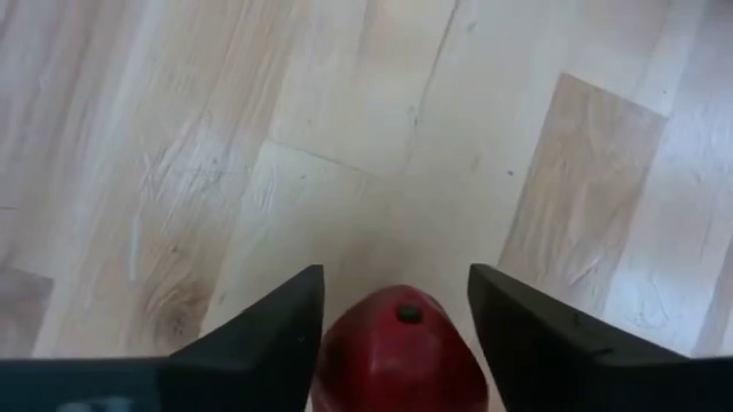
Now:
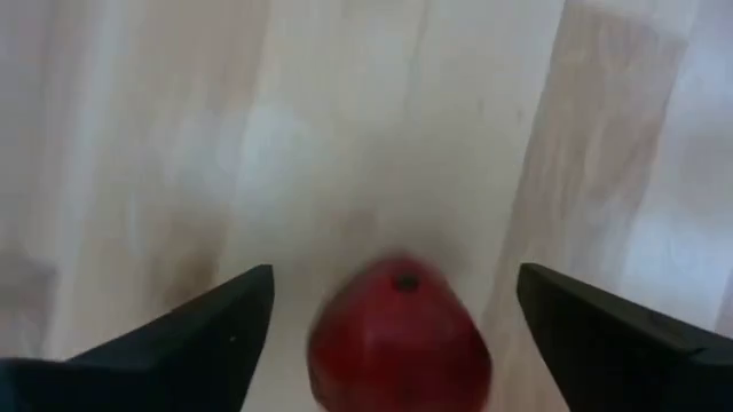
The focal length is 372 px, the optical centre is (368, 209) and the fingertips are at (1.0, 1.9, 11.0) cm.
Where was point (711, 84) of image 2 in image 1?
[686, 156]
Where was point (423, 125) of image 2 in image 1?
[422, 176]
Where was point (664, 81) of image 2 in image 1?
[646, 152]
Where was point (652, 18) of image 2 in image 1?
[636, 98]
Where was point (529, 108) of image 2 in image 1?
[520, 168]
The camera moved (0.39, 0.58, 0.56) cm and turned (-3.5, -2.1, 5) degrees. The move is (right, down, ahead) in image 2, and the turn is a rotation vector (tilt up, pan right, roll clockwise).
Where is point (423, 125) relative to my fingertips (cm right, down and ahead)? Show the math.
Same point in image 1: (422, 176)
Lens distortion: small
Corrected for the turn = (422, 176) rotated by (3.5, 2.1, -5) degrees = (432, 147)
Parallax in y = 147 − 125 = 22 px
Pixels from centre = 147 − 209 = -62 px
Depth = (focal length × move down − pixels from centre × move ahead) ÷ parallax = (372 × 0.58 − (-62) × 0.56) ÷ 22 = (215.76 − (-34.72)) ÷ 22 = 250.48 ÷ 22 = 11.4 cm
Right of the camera = (x − centre x) × depth ÷ focal length = (423 − 368) × 11.4 ÷ 372 = 1.7 cm
Down from the camera = (y − centre y) × depth ÷ focal length = (125 − 209) × 11.4 ÷ 372 = -2.6 cm
Offset = (right, down, depth) − fingertips = (1.7, -2.6, 11.4) − (1.0, 1.9, 11.0) = (0.7, -4.5, 0.4) cm
Between the fingers? no
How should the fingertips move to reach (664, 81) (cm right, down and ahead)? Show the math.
Same point in image 1: (646, 152)
Lens distortion: small
Corrected for the turn = (646, 152) rotated by (3.5, 2.1, -5) degrees = (664, 101)
Parallax in y = 101 − 81 = 20 px
Pixels from centre = 101 − 209 = -108 px
Depth = (focal length × move down − pixels from centre × move ahead) ÷ parallax = (372 × 0.58 − (-108) × 0.56) ÷ 20 = (215.76 − (-60.48)) ÷ 20 = 276.24 ÷ 20 = 13.8 cm
Right of the camera = (x − centre x) × depth ÷ focal length = (664 − 368) × 13.8 ÷ 372 = 11.0 cm
Down from the camera = (y − centre y) × depth ÷ focal length = (81 − 209) × 13.8 ÷ 372 = -4.7 cm
Offset = (right, down, depth) − fingertips = (11.0, -4.7, 13.8) − (1.0, 1.9, 11.0) = (10.0, -6.6, 2.8) cm
Between the fingers? no
